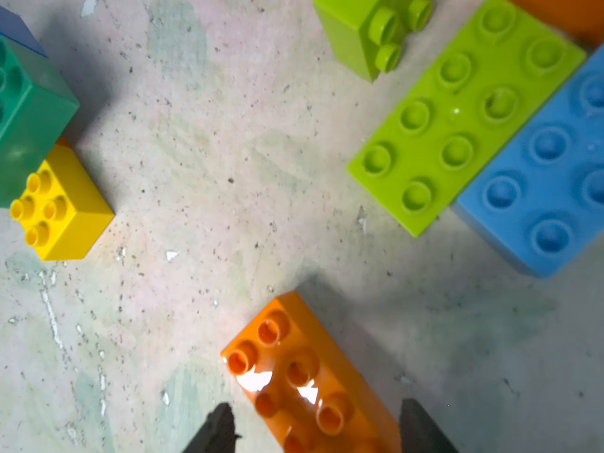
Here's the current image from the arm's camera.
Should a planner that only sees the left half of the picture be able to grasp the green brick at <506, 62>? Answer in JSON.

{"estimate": "no"}

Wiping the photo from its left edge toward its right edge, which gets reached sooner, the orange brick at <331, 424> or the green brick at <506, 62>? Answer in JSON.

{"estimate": "the orange brick"}

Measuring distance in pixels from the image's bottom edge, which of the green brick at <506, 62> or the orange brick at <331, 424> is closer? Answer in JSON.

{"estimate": "the orange brick"}

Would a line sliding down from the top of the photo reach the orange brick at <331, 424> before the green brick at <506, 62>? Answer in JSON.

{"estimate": "no"}

